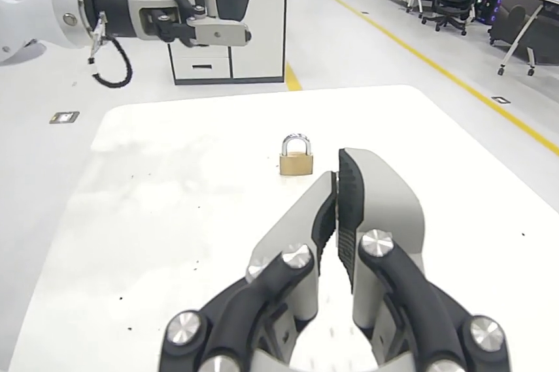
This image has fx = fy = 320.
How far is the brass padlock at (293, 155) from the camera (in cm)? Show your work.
Real size ≈ 4.2 cm
Edge pixels: (280, 155), (312, 155)
Size in pixels = 312 - 280 = 32 px
Distance from the camera = focal length × real size / size in pixels = 320 × 4.2 / 32 = 42.0 cm
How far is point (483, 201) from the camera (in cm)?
41.0
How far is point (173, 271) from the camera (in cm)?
29.9
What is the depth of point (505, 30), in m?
3.29
